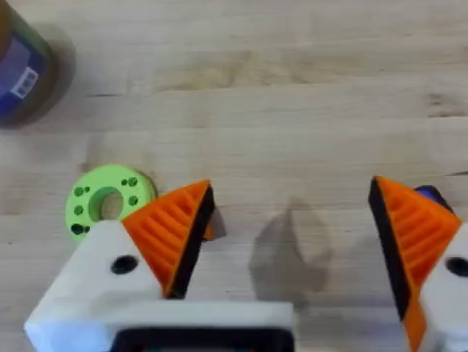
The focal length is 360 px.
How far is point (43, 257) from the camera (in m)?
0.373
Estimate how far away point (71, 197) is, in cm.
36.7
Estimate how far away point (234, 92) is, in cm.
40.0
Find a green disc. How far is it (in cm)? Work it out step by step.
Pixel: (110, 178)
Opposite edges: (65, 215), (144, 176)
Size in the image = √((144 - 65)² + (215 - 176)²) = 88 px
Actual size ≈ 8.8 cm
Depth = focal length · actual size / size in the image = 360 · 8.8 / 88 = 36.0 cm
